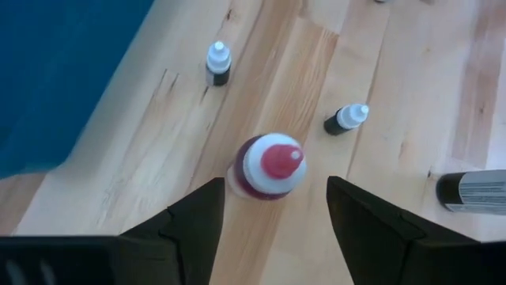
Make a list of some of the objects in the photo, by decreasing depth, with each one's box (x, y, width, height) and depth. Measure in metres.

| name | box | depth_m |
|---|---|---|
| blue plastic bin | [0, 0, 153, 178] | 0.203 |
| black bottle | [436, 170, 70, 45] | 0.192 |
| small white-capped bottle | [324, 104, 45, 31] | 0.192 |
| small white-capped bottle | [206, 41, 26, 45] | 0.180 |
| bottle with red cap | [227, 133, 80, 67] | 0.112 |

